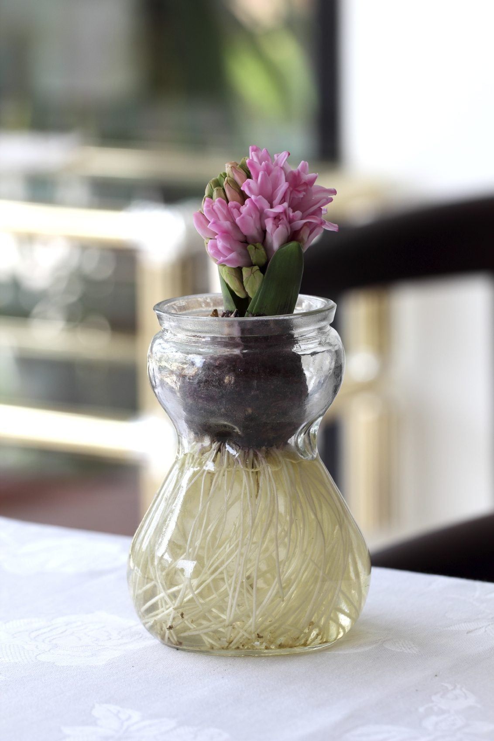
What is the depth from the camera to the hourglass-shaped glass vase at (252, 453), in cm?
89.3
